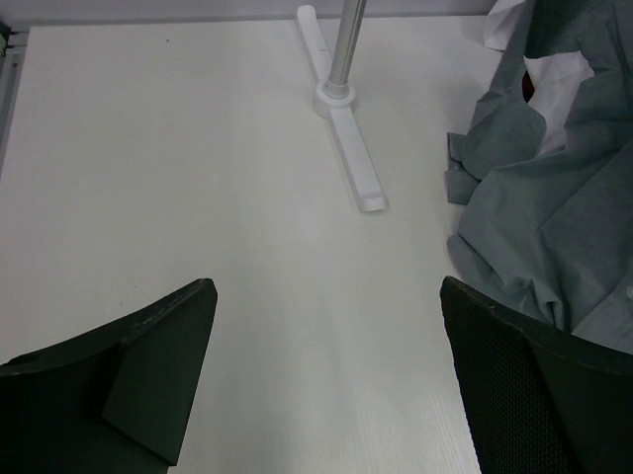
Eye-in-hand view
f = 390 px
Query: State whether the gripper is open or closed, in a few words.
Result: It is open.
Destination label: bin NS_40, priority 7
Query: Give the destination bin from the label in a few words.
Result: NS_40
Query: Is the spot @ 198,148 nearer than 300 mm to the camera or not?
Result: no
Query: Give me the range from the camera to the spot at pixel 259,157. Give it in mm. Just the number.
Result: 486
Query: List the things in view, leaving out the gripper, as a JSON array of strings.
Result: ["white table", "metal pole with a flat white base", "grey cloth", "white cloth or paper"]
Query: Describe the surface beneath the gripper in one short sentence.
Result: It is a plain, smooth, whitish tabletop.
